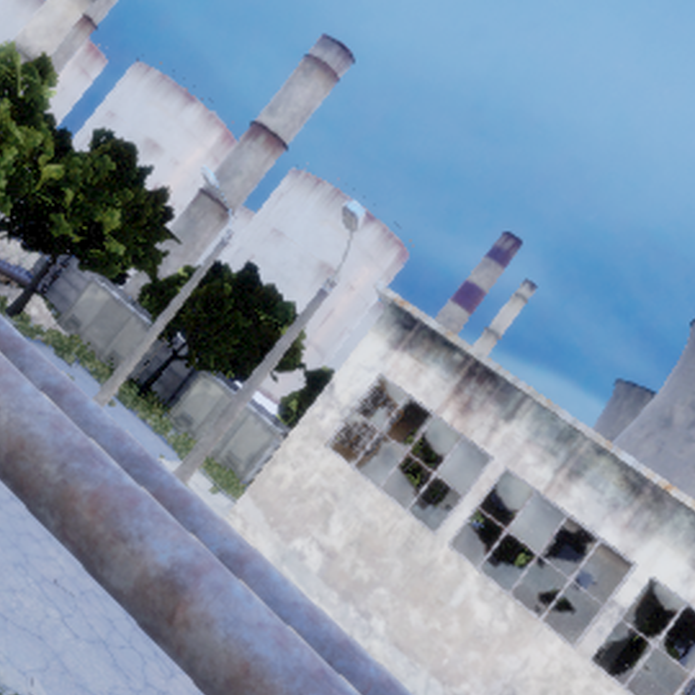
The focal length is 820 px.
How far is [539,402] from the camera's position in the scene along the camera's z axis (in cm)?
2359

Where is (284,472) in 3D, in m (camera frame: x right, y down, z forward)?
(-1.99, 3.47, 24.36)

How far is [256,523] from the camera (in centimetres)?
2420

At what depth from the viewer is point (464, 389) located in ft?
79.3

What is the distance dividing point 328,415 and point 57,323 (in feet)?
91.3

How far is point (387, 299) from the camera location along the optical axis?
25224mm

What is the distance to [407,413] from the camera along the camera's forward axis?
39.6 m

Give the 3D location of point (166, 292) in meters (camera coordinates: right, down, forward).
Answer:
(-9.89, -3.08, 43.26)

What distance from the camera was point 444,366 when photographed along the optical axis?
24.3 m

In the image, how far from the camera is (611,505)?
23.3 metres

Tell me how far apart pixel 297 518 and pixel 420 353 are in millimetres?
5835

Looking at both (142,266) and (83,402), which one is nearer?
(83,402)

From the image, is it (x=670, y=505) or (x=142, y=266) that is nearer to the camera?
(x=670, y=505)

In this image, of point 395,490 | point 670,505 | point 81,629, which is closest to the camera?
point 81,629

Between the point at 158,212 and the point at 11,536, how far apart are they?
80.5ft

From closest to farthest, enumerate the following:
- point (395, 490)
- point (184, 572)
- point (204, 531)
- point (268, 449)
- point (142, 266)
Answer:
point (184, 572) → point (204, 531) → point (395, 490) → point (268, 449) → point (142, 266)

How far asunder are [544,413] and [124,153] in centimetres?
2334

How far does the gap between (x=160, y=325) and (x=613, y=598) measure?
600 inches

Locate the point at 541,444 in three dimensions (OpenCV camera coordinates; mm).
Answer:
(4902, 2385, 23720)

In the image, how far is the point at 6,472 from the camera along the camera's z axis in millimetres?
5023

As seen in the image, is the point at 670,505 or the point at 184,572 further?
the point at 670,505

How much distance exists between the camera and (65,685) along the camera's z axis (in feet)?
45.6

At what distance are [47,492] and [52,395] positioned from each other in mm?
1407
